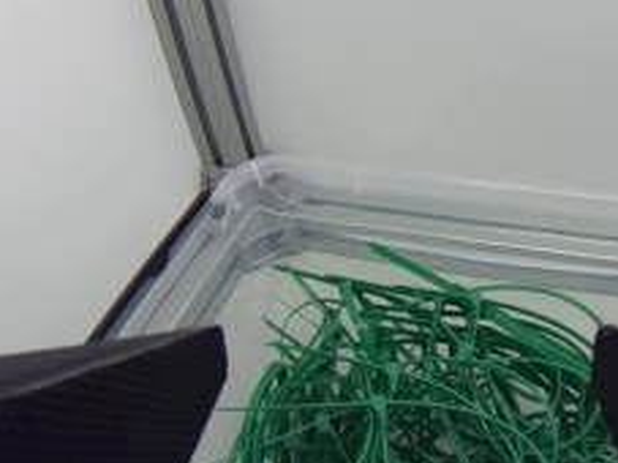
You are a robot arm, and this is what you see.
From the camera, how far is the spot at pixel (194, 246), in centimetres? Close to 30.9 cm.
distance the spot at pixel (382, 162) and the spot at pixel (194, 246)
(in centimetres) Just about 23.7 cm.
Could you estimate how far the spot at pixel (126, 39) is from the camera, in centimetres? 41.6 cm, roughly.
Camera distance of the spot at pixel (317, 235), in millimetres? Close to 342 mm.
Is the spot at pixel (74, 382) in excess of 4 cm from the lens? Yes.
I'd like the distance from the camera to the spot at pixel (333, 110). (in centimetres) 48.9 cm or so.
